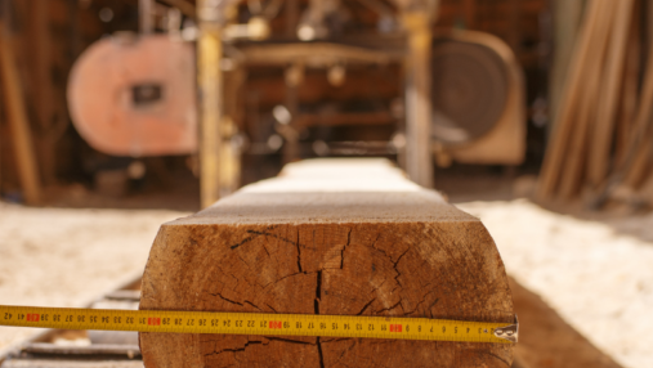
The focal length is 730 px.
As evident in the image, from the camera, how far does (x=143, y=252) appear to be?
4.57 m

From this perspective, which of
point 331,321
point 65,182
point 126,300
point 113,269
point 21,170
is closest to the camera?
point 331,321

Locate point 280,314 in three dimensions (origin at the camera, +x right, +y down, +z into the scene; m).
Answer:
(-0.07, 0.20, 1.09)

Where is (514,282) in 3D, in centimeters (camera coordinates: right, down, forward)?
(93, 49, 360)

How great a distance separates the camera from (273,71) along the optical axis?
996 centimetres

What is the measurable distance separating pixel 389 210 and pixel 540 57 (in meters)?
8.75

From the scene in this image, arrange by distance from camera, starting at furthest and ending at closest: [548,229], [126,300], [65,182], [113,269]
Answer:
[65,182] → [548,229] → [113,269] → [126,300]

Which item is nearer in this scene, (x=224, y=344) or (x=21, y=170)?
(x=224, y=344)

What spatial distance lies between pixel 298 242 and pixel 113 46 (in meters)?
5.19

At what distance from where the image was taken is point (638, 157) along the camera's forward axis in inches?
232

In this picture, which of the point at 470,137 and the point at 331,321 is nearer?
the point at 331,321

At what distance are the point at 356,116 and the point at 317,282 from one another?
604 centimetres

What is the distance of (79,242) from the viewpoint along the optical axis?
4.97m

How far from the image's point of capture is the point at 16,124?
7.01m

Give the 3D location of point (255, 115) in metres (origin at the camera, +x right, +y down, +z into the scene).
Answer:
(-0.82, -0.79, 8.55)

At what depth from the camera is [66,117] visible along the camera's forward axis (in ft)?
27.4

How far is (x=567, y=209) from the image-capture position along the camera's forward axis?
239 inches

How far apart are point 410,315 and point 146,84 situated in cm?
505

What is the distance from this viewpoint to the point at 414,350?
43.1 inches

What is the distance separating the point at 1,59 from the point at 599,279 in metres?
5.68

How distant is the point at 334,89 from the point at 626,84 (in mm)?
4265

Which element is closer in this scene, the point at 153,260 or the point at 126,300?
the point at 153,260

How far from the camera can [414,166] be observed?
4.84m
